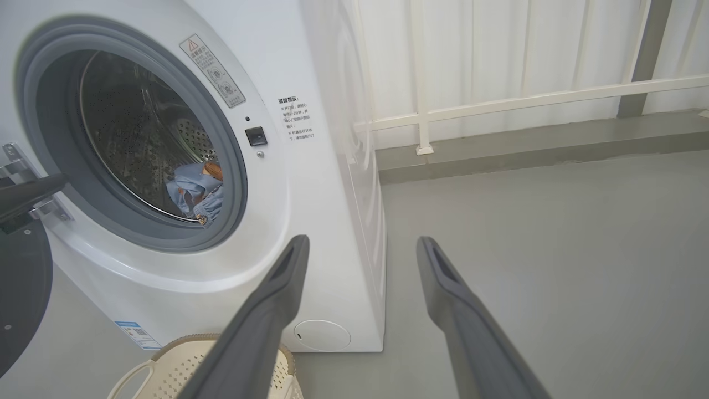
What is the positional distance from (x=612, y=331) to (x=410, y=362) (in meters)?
0.38

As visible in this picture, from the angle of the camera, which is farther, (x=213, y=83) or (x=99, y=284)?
(x=99, y=284)

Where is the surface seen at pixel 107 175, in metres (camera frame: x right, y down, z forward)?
(-0.446, -0.081, 0.475)

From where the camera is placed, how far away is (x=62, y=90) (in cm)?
37.1

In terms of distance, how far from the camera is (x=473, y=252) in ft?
2.41

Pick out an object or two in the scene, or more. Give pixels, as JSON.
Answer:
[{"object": "washing machine door", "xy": [20, 294]}]

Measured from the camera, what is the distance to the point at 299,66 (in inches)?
10.53

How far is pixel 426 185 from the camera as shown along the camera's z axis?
1.10 meters

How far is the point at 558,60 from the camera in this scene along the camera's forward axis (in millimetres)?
988

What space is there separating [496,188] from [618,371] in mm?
665

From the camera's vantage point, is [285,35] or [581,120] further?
[581,120]

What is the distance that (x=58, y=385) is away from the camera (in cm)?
62.3

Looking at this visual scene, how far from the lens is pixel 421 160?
3.718ft

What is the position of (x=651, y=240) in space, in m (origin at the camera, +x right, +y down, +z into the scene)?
(0.726, 0.050, 0.629)

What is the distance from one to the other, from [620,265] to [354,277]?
631mm

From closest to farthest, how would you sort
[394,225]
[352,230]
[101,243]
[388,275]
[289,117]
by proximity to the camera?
[289,117] < [352,230] < [101,243] < [388,275] < [394,225]

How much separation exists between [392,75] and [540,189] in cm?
70.6

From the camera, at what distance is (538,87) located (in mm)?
1048
